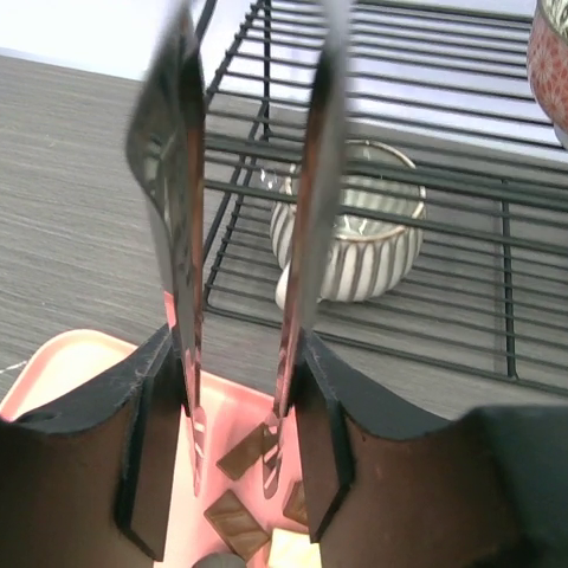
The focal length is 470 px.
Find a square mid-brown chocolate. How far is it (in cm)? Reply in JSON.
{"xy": [227, 515], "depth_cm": 25.6}
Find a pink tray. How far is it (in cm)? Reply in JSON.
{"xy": [81, 354], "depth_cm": 32.1}
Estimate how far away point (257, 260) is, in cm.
35.7
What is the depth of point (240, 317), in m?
0.34
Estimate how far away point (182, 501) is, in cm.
27.0
